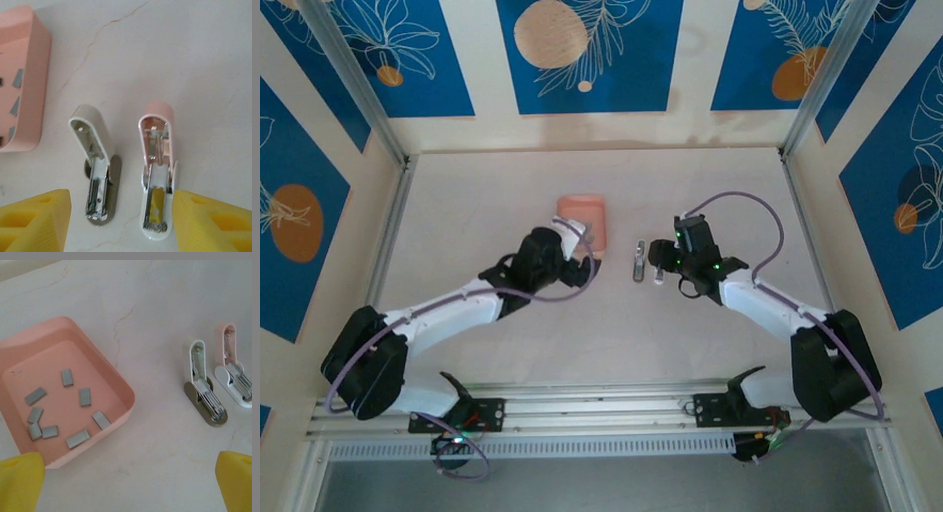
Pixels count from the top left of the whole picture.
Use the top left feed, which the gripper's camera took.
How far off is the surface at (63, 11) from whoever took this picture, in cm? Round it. 28
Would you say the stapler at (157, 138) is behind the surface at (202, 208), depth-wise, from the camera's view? Yep.
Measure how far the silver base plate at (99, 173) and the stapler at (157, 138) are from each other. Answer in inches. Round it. 3
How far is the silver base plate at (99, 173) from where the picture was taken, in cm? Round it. 18
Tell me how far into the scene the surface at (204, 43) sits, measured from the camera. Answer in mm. 208
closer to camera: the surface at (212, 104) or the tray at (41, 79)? surface at (212, 104)
